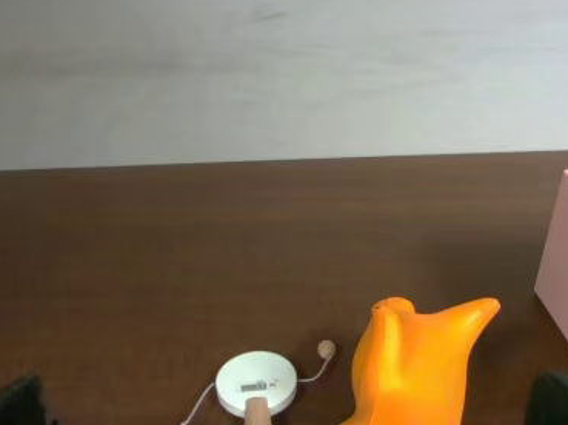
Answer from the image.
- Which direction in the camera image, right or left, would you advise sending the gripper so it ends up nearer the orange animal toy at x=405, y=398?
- right
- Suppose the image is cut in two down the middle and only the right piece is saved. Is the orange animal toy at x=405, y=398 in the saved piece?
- yes
